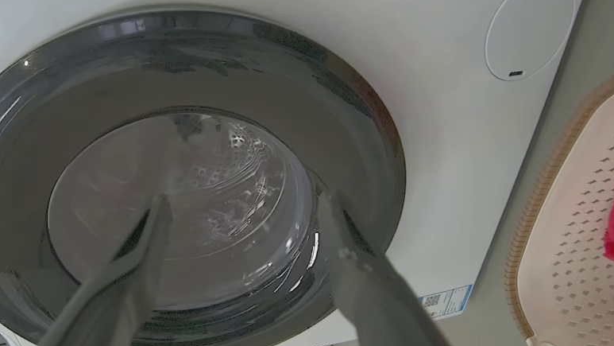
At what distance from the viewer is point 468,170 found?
1.508ft

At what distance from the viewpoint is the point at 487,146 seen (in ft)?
1.451

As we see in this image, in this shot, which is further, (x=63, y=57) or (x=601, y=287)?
(x=601, y=287)

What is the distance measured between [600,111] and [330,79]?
20.1cm

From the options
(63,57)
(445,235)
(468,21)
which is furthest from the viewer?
(445,235)

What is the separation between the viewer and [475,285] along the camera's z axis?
2.044ft

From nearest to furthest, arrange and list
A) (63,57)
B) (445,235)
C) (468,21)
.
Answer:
(63,57)
(468,21)
(445,235)

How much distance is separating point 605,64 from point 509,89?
0.092 meters

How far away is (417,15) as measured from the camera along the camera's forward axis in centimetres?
32.9

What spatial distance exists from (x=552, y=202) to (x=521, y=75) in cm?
12.1

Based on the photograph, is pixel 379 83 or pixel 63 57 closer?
pixel 63 57

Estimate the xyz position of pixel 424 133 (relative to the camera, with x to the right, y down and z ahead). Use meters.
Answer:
(0.116, -0.040, 0.410)

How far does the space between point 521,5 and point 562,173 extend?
0.473 feet

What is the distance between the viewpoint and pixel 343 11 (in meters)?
0.309

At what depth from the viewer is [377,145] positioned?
13.71 inches

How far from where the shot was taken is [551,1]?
13.92 inches

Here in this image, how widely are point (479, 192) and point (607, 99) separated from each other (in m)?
0.189

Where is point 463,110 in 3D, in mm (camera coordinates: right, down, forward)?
(151, -62, 405)

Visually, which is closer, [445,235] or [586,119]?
[586,119]

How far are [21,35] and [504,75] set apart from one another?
42.5cm

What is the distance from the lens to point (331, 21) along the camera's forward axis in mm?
311

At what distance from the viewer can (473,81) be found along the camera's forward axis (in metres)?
0.385

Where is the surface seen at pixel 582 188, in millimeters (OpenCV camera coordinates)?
(224, 11, 355)
